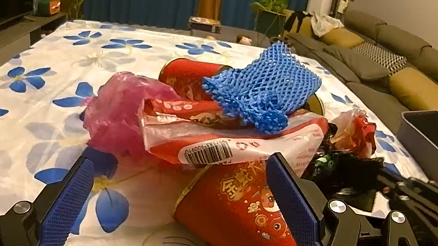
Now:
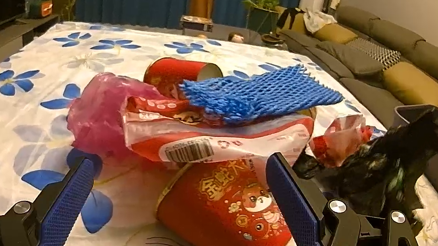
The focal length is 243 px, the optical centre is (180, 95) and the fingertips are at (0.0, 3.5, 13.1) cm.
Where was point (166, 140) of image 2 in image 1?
[185, 143]
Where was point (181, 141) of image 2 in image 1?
[200, 144]
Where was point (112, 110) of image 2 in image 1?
[131, 110]
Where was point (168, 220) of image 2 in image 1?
[185, 220]
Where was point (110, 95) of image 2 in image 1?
[129, 95]
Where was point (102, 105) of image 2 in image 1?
[121, 105]
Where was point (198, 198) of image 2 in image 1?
[218, 198]
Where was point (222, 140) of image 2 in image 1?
[240, 141]
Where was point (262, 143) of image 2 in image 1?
[278, 143]
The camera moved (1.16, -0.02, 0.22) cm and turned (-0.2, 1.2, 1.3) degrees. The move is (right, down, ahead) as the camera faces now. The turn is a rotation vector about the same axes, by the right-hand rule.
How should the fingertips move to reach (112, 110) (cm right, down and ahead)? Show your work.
In image 1: (131, 110)
Lens distortion: small
With the camera's turn undone = (131, 110) rotated by (0.2, -1.2, -1.3) degrees = (126, 110)
Parallax in x = 126 − 112 = 14 px
Pixels from centre = 126 − 180 = -54 px
Depth = (focal length × move right − pixels from centre × move ahead) ÷ parallax = (243 × 1.16 − (-54) × 0.22) ÷ 14 = (281.88 − (-11.88)) ÷ 14 = 293.76 ÷ 14 = 21.0 cm
Right of the camera = (x − centre x) × depth ÷ focal length = (112 − 180) × 21.0 ÷ 243 = -5.9 cm
Down from the camera = (y − centre y) × depth ÷ focal length = (110 − 95) × 21.0 ÷ 243 = 1.3 cm
From the fingertips = (right, down, depth) − fingertips = (-5.9, 1.3, 21.0) − (0.0, 3.5, 13.1) = (-5.9, -2.2, 7.9) cm
Between the fingers? no
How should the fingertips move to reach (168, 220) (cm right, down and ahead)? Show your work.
In image 1: (185, 220)
Lens distortion: too large to triangulate
Estimated depth ≈ 15.3 cm
Right of the camera ≈ -0.8 cm
Down from the camera ≈ 8.7 cm
From the fingertips = (right, down, depth) − fingertips = (-0.8, 8.7, 15.3) − (0.0, 3.5, 13.1) = (-0.8, 5.2, 2.2) cm
Between the fingers? no
